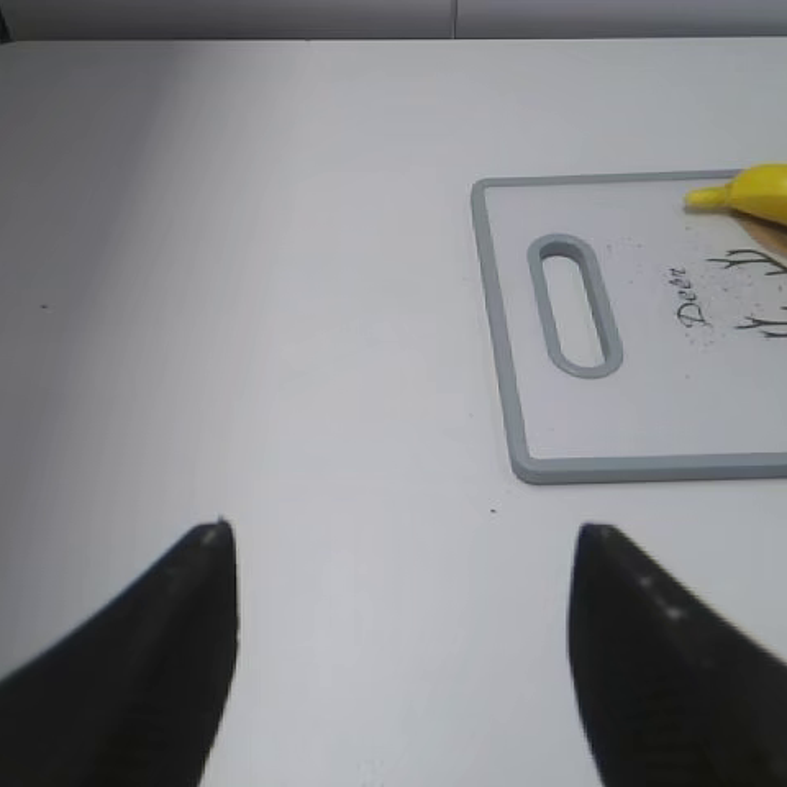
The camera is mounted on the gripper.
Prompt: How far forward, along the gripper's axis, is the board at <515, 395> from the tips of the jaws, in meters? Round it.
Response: 0.29 meters

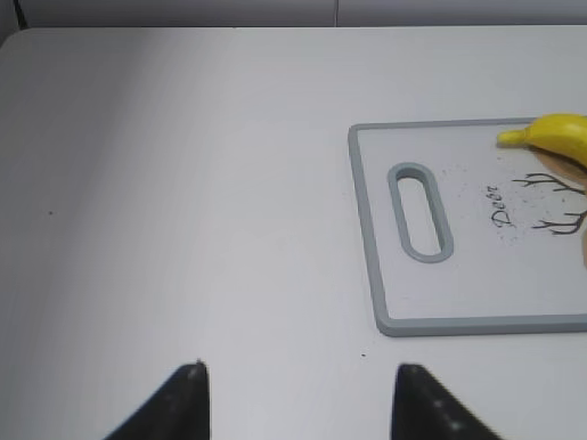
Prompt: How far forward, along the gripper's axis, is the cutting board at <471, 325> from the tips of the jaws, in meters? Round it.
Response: 0.25 meters

